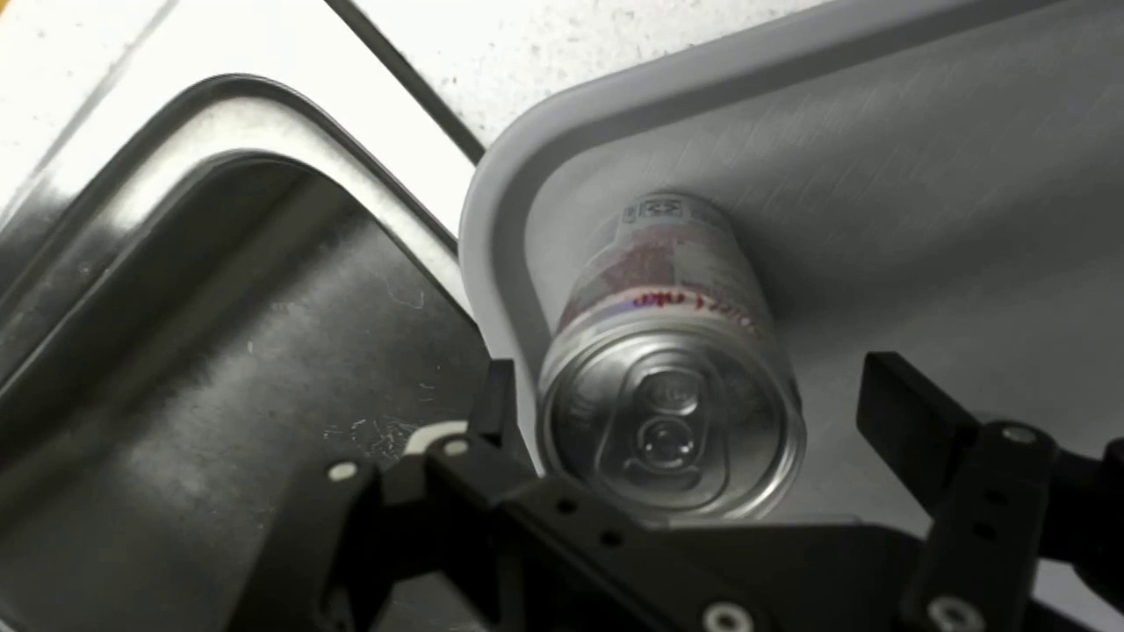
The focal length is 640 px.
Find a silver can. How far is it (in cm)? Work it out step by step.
Position in the image: (669, 398)
Edges: (545, 357), (786, 357)
Span in the image = 786 - 545 = 241 px
Physical span ≈ 4.9 cm
Depth = focal length · physical span / span in the image = 640 · 4.9 / 241 = 13.0 cm
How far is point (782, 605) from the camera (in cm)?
8.0
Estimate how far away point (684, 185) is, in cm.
21.5
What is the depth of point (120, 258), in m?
0.271
